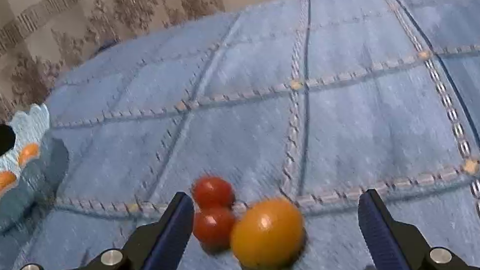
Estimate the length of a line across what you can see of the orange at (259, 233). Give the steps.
Real size ≈ 3.9 cm
Opposite edges: (231, 233), (304, 233)
Size in the image = 304 − 231 = 73 px
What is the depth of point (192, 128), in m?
0.286
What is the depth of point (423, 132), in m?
0.200
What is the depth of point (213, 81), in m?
0.340
